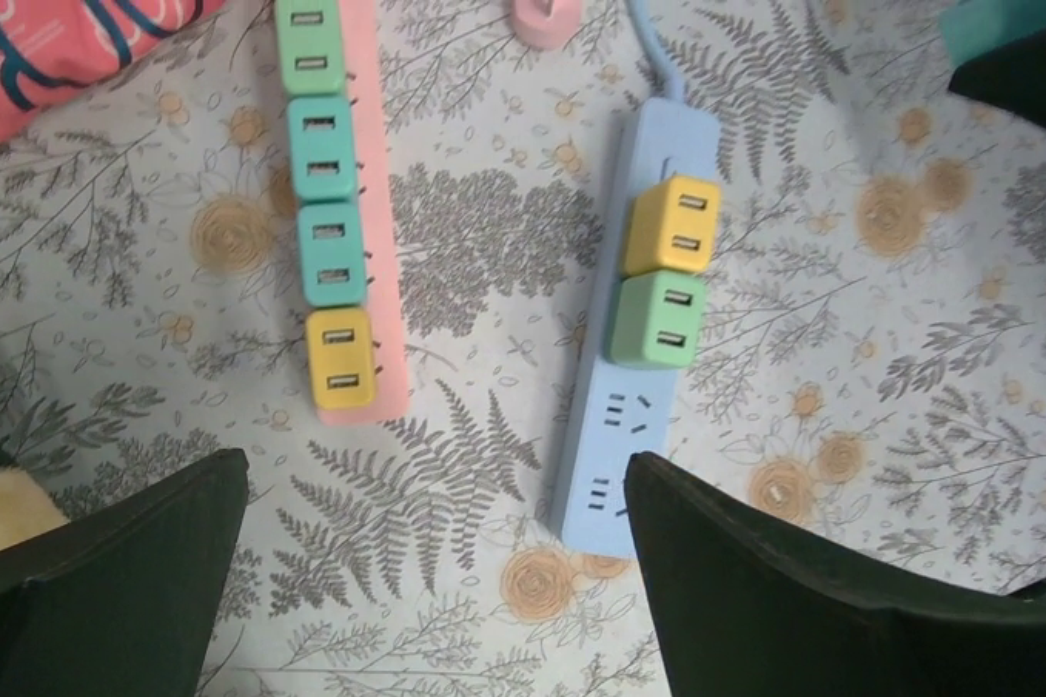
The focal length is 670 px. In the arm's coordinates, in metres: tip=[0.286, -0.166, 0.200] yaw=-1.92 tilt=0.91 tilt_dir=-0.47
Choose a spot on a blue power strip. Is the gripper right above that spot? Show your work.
Blue power strip: at (623, 400)
Going straight down, the gripper lands at: (386, 425)
Gap right in the image ≈ 0.114 m
Gap up in the image ≈ 0.013 m
Image right, in the arm's axes = (cos(yaw), sin(yaw)) = (cos(-1.92), sin(-1.92)) = (-0.342, -0.940)
Image up, in the arm's axes = (-sin(yaw), cos(yaw)) = (0.940, -0.342)
Move = gap right × image right + gap up × image up = 0.114 × (-0.342, -0.940) + 0.013 × (0.940, -0.342) = (-0.027, -0.112) m
Goal = tip + move = (0.286, -0.166) + (-0.027, -0.112) = (0.259, -0.278) m
Length of the move = √((-0.027)² + (-0.112)²) = 0.115 m
Lined up (within 0.02 m)? 0.115 ≥ 0.02, so no
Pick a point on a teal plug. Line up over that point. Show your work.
Teal plug: at (331, 253)
Going straight down, the gripper lands at: (386, 425)
Gap right in the image ≈ -0.026 m
Gap up in the image ≈ 0.070 m
Image right, in the arm's axes = (cos(yaw), sin(yaw)) = (cos(-1.92), sin(-1.92)) = (-0.342, -0.940)
Image up, in the arm's axes = (-sin(yaw), cos(yaw)) = (0.940, -0.342)
Move = gap right × image right + gap up × image up = -0.026 × (-0.342, -0.940) + 0.070 × (0.940, -0.342) = (0.075, 0.000) m
Goal = tip + move = (0.286, -0.166) + (0.075, 0.000) = (0.361, -0.166) m
Length of the move = √(0.075² + 0.000²) = 0.075 m
Lined up to begin with (within 0.02 m)? 0.075 ≥ 0.02, so no
